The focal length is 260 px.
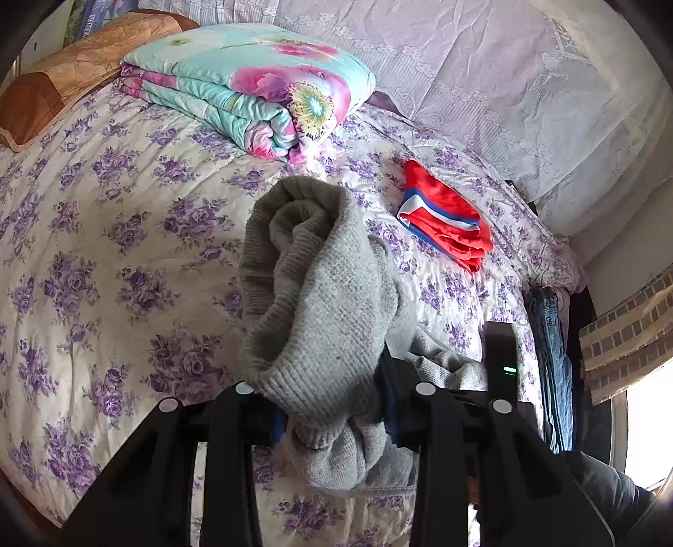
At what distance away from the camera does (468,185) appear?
56.6 cm

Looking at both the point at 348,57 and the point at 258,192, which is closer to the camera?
the point at 258,192

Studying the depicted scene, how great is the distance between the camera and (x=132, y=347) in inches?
6.44

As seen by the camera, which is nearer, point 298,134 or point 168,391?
point 168,391

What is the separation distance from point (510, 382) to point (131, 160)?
1.471 ft

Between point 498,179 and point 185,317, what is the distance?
754mm

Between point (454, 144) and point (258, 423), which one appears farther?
point (454, 144)

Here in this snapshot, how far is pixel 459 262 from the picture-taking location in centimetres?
46.6

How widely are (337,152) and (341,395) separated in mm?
453

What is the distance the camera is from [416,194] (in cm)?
43.6

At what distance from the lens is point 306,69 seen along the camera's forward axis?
33.3 cm

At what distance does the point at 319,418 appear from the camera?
0.08 m

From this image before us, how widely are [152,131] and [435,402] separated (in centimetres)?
43.4

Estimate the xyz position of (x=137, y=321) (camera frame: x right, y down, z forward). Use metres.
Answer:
(-0.173, 0.039, 0.176)

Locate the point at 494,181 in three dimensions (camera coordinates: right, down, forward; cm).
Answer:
(44.5, -26.2, 58.3)

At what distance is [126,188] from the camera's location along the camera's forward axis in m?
0.21

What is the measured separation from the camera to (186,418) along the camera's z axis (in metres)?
0.07

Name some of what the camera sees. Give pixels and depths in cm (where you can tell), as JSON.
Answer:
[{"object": "bed", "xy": [84, 253]}, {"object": "folded red garment", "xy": [450, 219], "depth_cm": 46.7}, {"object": "grey pants", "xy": [324, 303], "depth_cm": 9.3}, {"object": "folded floral quilt", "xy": [253, 84], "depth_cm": 26.9}]
